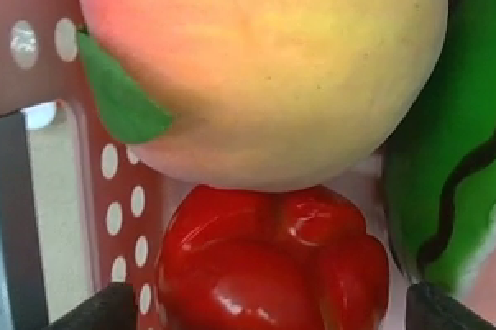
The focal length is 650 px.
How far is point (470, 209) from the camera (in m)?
0.132
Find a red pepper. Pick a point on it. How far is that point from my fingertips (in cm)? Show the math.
Where the fingertips would meet: pixel (270, 297), depth ≈ 15.0 cm
Red pepper: pixel (273, 296), depth ≈ 14.2 cm
Forward = object depth − fingertip depth = 14.2 − 15.0 = -0.8 cm
Right of the fingertips ≈ 0.1 cm
Down from the fingertips ≈ -0.1 cm
Total distance = √(forward² + right² + down²) = √((-0.8)² + 0.1² + (-0.1)²) = 0.8 cm
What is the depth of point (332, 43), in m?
0.107
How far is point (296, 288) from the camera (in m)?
0.143
